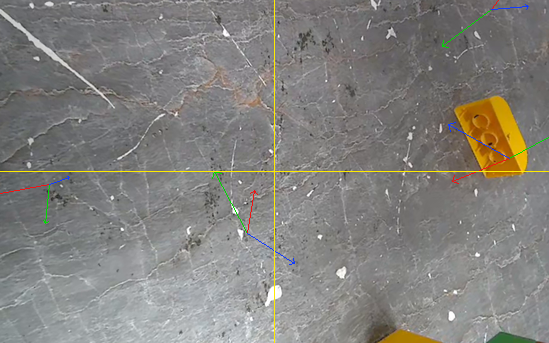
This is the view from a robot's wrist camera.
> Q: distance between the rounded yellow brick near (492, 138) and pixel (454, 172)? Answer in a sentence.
That's roughly 1.6 inches.
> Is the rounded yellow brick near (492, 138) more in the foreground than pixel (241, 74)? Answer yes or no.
no
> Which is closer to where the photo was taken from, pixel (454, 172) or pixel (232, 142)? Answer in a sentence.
Pixel (232, 142) is closer to the camera.
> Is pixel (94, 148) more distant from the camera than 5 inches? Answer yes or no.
yes
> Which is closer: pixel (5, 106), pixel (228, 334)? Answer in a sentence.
Pixel (5, 106) is closer to the camera.
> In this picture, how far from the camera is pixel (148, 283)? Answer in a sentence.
It's roughly 8.0 inches from the lens.
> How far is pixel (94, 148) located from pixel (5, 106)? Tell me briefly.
Around 1.5 inches, point to point.
